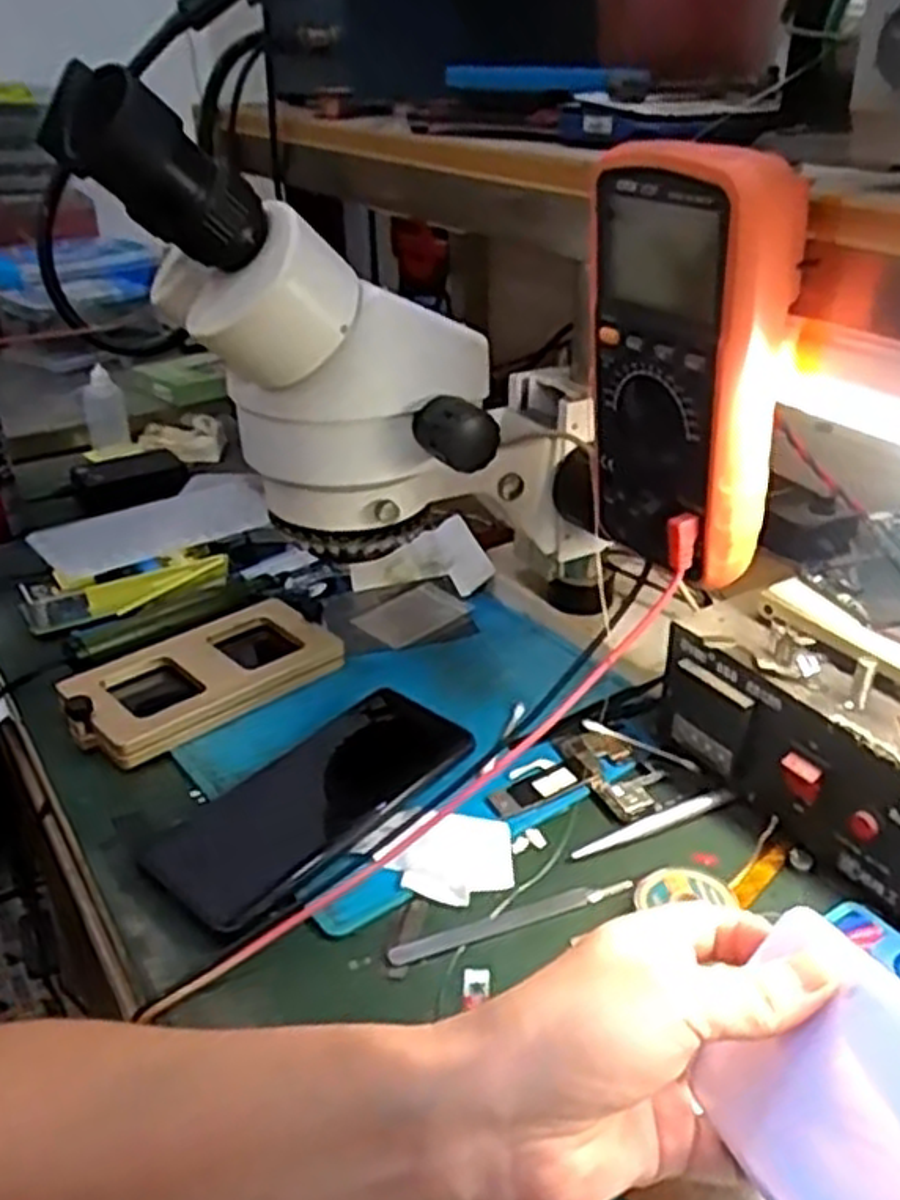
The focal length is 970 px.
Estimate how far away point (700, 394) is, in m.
0.400
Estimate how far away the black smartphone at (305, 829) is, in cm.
50.3
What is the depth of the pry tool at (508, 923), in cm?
44.7
